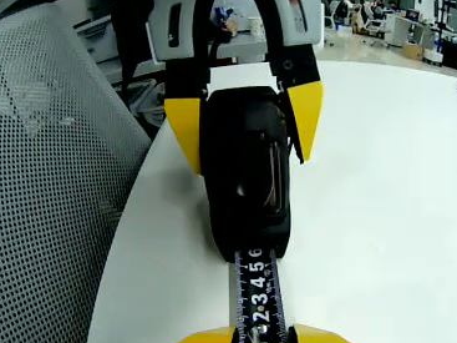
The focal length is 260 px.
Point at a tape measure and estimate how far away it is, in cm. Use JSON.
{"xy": [259, 306], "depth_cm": 12.4}
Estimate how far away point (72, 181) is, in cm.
17.0
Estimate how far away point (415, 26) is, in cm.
290.1
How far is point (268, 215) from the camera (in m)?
0.14
